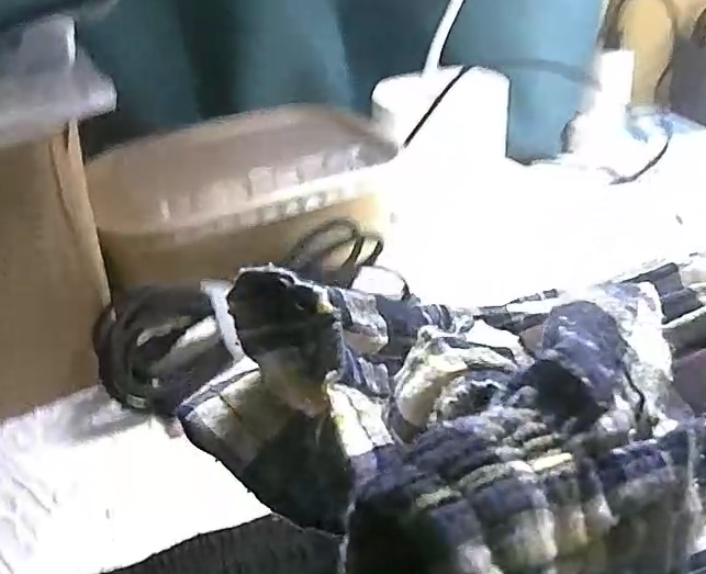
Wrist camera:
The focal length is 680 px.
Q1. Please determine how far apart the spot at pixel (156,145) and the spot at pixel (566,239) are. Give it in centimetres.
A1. roughly 24.0 cm

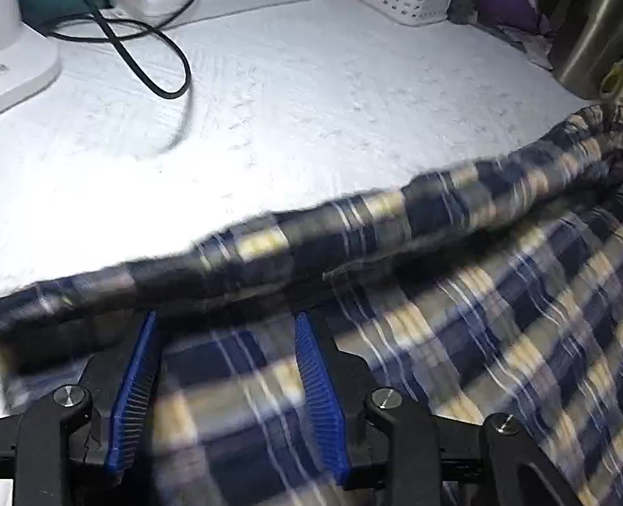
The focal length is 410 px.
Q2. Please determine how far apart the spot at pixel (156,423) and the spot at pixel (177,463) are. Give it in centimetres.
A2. roughly 1.4 cm

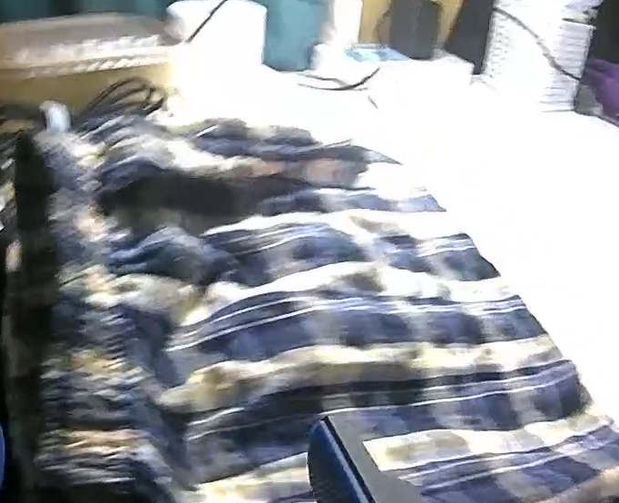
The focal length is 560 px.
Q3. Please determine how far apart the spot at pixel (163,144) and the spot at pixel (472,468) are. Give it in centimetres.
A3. roughly 16.0 cm

